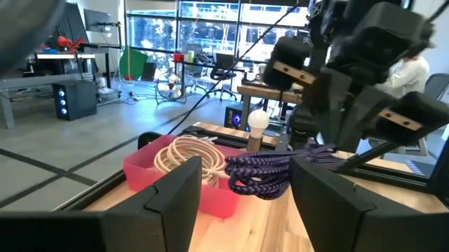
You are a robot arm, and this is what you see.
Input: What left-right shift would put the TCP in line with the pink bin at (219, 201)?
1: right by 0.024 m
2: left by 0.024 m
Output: 2: left by 0.024 m
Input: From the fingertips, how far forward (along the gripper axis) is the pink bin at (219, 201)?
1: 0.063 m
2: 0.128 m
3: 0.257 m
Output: 3: 0.257 m
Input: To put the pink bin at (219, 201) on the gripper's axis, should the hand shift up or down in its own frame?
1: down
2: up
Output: 1: down
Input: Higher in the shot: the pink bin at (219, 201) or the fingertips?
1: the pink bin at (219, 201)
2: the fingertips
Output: 2: the fingertips
